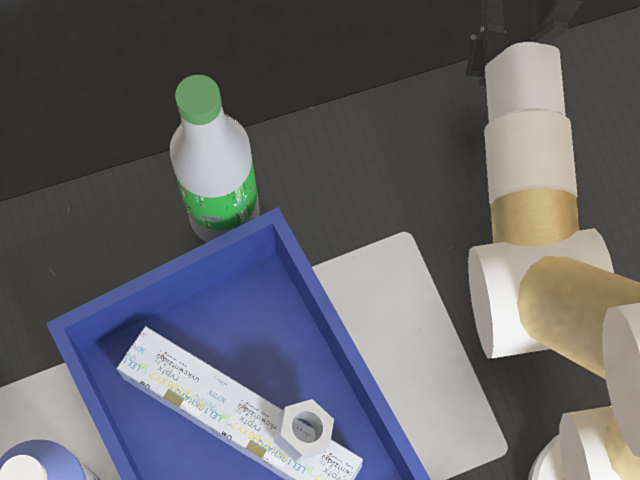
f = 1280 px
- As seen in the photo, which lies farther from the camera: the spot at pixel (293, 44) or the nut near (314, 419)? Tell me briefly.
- the spot at pixel (293, 44)
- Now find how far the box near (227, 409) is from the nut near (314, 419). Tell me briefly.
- About 69 millimetres.
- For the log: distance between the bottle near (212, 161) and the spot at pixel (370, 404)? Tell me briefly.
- Somewhere around 220 millimetres.
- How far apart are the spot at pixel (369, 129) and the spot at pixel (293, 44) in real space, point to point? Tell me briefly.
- Estimated: 606 millimetres.
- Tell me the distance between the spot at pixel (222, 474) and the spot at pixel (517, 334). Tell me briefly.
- Around 270 millimetres, point to point.
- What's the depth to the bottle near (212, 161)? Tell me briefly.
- Around 926 millimetres.
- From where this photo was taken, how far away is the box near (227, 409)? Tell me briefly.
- The depth is 987 millimetres.
